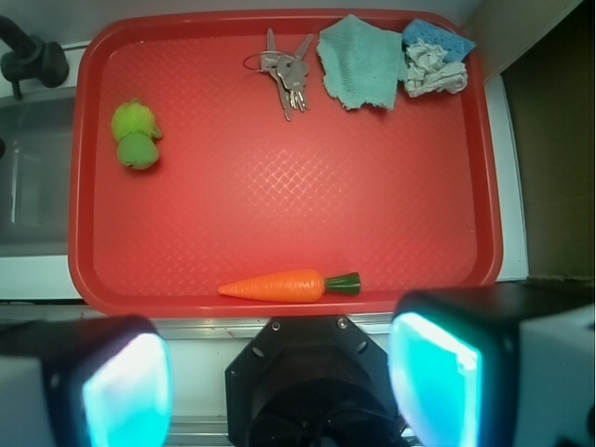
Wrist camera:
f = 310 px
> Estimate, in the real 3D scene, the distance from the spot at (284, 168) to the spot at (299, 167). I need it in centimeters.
1.4
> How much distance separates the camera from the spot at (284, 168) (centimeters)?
29.1
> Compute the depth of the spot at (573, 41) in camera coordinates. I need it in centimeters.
21.4
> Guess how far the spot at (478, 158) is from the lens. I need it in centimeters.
28.9
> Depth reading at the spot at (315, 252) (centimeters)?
28.3
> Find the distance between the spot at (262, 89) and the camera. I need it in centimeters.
29.9
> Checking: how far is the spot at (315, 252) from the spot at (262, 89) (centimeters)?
16.7
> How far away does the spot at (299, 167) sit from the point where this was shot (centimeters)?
29.2
